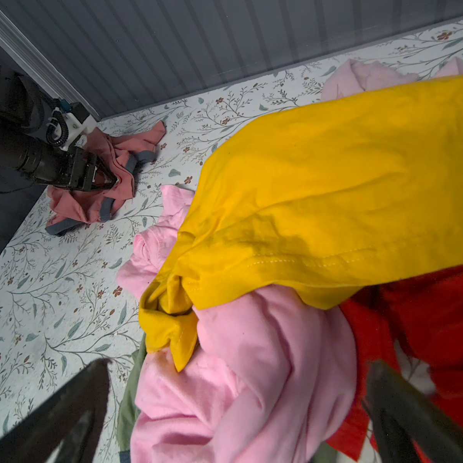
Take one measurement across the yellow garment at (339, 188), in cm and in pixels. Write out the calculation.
True size: about 13.7 cm
Edge pixels: (309, 105), (374, 284)
Apparent size = sqrt((374 - 309)^2 + (284 - 105)^2) = 190 px
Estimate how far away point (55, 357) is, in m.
0.378
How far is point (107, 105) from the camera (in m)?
0.783
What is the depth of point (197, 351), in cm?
22.4
